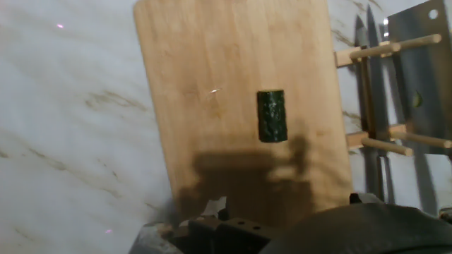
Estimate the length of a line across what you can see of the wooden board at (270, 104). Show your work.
Physical size ~ 23.3 cm
Edge pixels: (158, 121), (339, 95)
Size in the image = sqrt((339 - 158)**2 + (121 - 95)**2) = 183 px
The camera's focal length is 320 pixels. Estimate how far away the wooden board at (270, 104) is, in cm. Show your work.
Distance from the camera = focal length * physical size / size in the image = 320 * 23.3 / 183 = 40.7 cm
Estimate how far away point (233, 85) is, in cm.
40.0
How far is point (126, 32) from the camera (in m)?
0.398
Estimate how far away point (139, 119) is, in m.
0.410
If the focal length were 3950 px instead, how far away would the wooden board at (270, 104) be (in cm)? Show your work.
Distance from the camera = focal length * physical size / size in the image = 3950 * 23.3 / 183 = 502.9 cm
